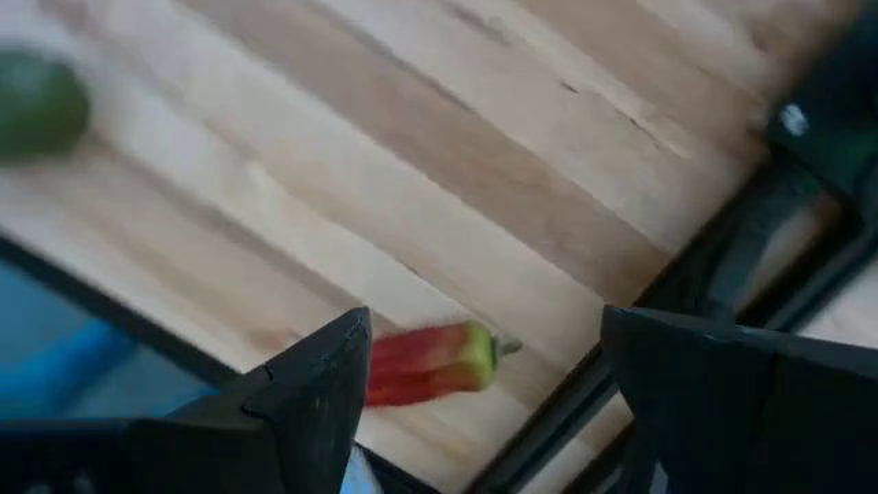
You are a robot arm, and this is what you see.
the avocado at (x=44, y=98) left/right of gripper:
left
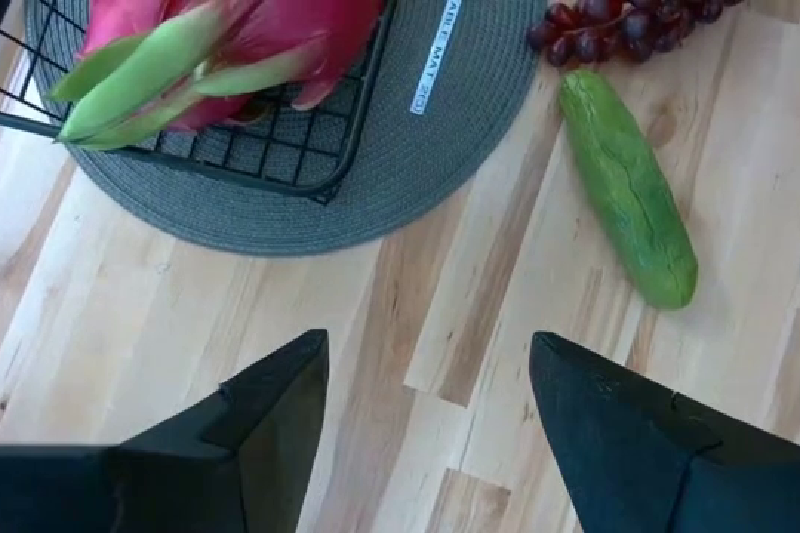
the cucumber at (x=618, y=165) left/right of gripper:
right
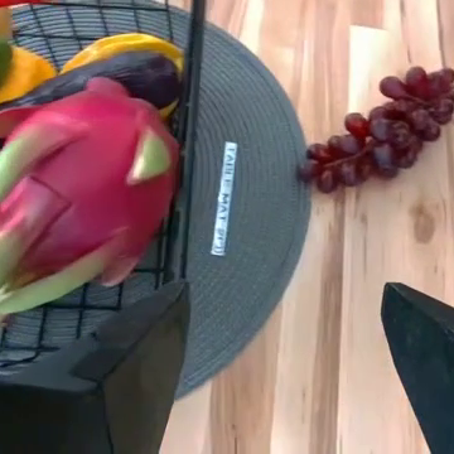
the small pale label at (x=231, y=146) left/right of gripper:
left
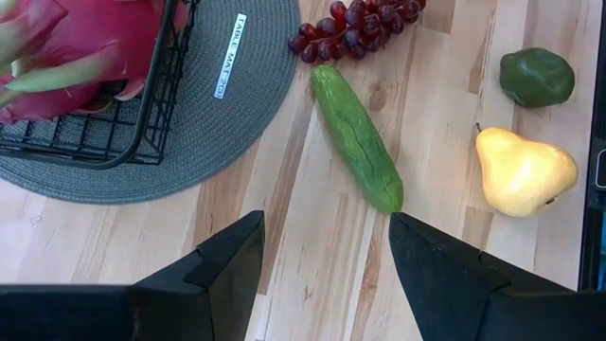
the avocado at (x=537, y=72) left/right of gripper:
right
